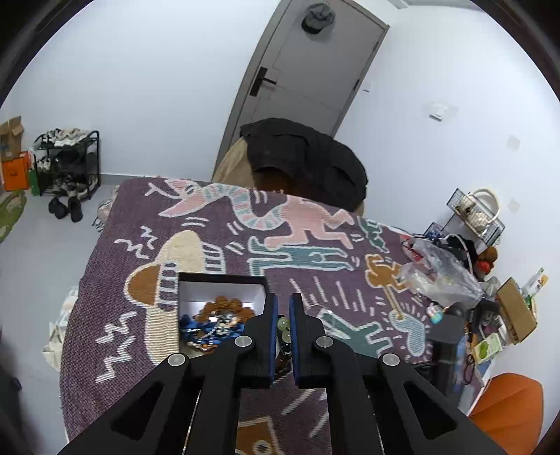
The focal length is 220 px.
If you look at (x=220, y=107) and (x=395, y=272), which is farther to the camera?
(x=220, y=107)

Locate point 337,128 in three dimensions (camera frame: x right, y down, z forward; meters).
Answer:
(0.476, -0.988, 1.631)

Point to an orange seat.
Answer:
(507,406)

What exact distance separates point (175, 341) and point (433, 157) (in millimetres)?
1283

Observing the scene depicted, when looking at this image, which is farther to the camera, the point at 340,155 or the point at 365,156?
the point at 365,156

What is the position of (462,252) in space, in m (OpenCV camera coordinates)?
(0.547, 0.026, 0.484)

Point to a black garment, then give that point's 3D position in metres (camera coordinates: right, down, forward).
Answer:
(304, 157), at (0.073, -0.277, 0.657)

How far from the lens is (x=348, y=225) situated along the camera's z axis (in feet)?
1.800

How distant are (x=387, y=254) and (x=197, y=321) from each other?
0.521 meters

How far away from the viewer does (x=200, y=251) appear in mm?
320

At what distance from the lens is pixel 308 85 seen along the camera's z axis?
1.311 meters

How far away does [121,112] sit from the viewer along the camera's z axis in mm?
1010

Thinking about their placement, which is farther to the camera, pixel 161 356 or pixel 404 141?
pixel 404 141

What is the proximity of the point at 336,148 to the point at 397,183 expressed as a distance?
0.640 meters

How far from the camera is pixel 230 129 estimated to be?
1.418 meters

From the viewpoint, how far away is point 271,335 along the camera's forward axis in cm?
8.4

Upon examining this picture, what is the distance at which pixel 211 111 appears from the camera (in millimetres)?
1282

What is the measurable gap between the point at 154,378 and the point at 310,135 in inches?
29.61

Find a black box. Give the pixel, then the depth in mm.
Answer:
(224, 280), 238 mm

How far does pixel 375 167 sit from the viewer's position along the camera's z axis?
1271mm
